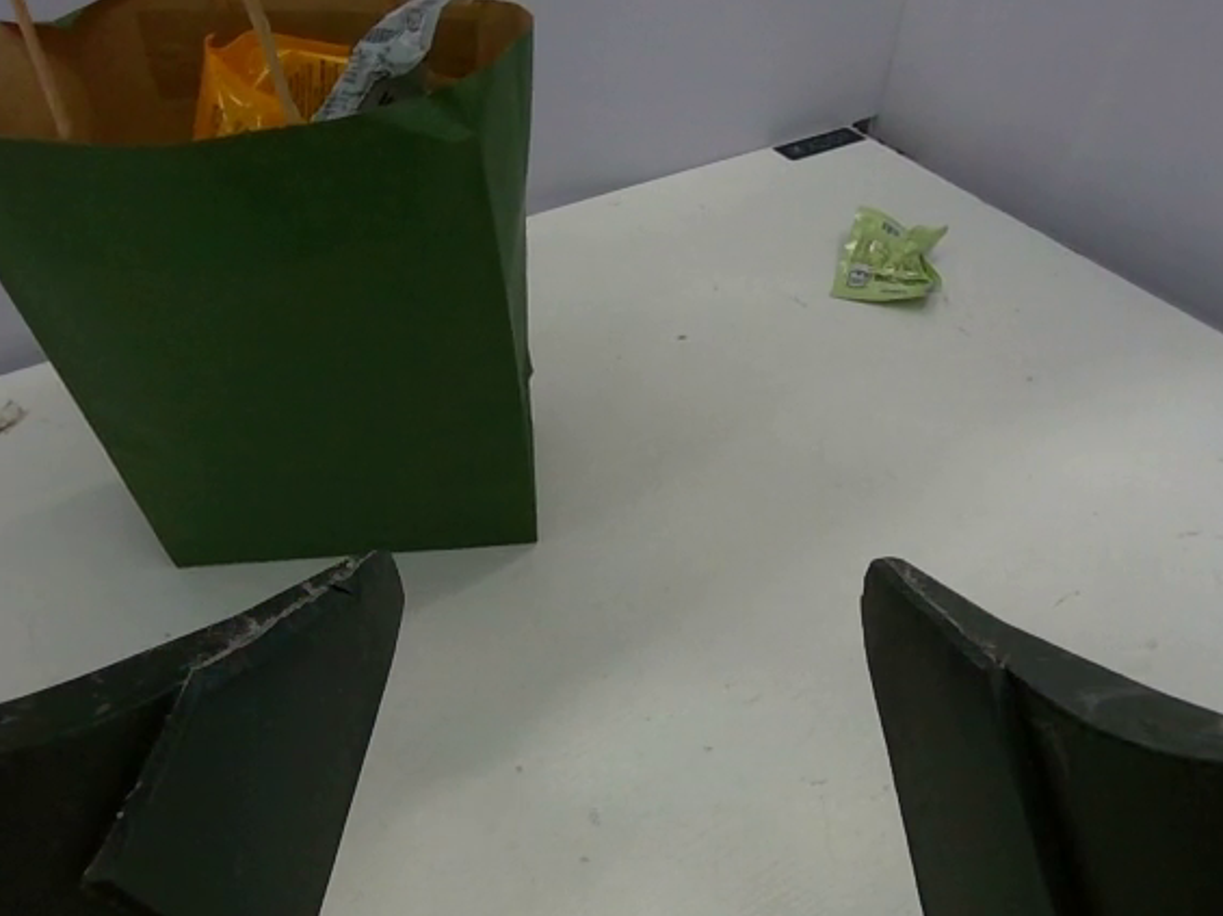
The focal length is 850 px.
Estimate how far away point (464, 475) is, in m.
0.46
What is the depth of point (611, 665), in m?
0.46
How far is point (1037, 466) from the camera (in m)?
0.58
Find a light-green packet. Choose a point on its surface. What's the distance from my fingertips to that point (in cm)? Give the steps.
Where the fingertips would meet: pixel (626, 576), depth ≈ 14.9 cm
Light-green packet: pixel (882, 267), depth ≈ 71.5 cm
Forward = object depth − fingertip depth = 71.5 − 14.9 = 56.6 cm
Right of the fingertips ≈ 19.5 cm
Down from the fingertips ≈ -19.6 cm
Total distance = √(forward² + right² + down²) = √(56.6² + 19.5² + (-19.6)²) = 63.0 cm
